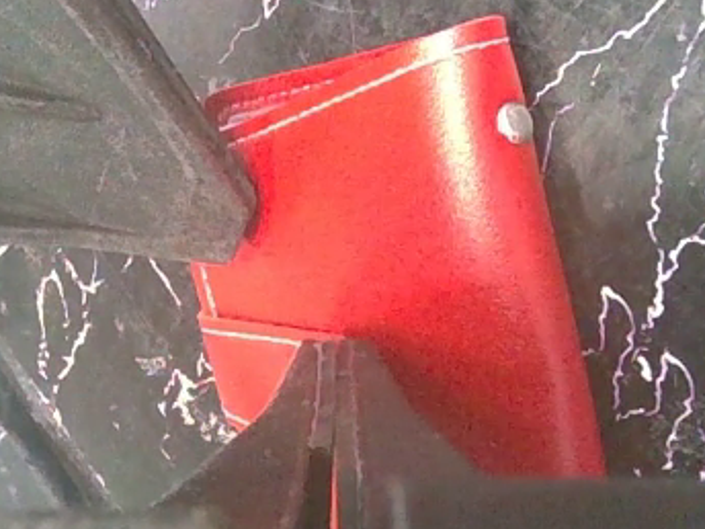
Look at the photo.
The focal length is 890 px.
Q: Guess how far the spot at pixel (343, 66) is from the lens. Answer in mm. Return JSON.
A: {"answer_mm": 145}
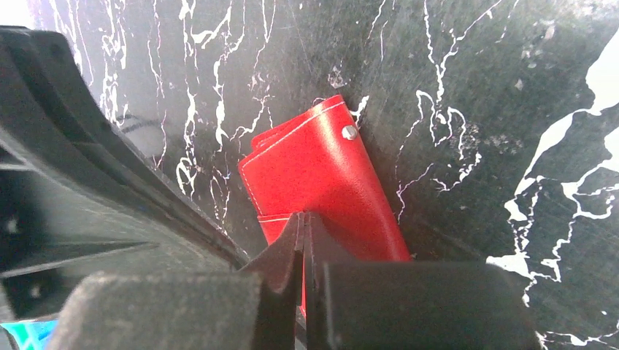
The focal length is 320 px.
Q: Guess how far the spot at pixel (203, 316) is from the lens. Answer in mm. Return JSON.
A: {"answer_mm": 31}
